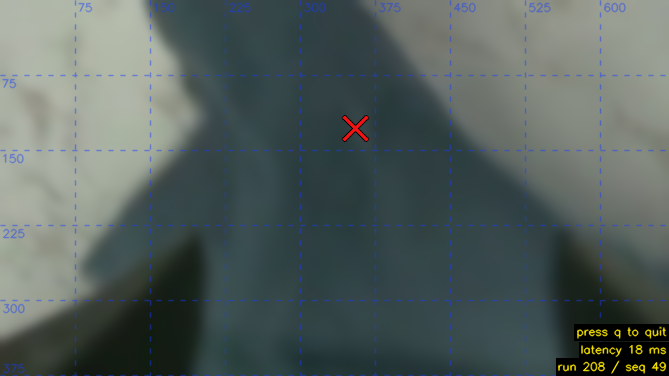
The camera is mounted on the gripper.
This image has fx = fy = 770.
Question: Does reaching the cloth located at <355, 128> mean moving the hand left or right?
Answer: Left

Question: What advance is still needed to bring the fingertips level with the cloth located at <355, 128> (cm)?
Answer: 14.6 centimetres

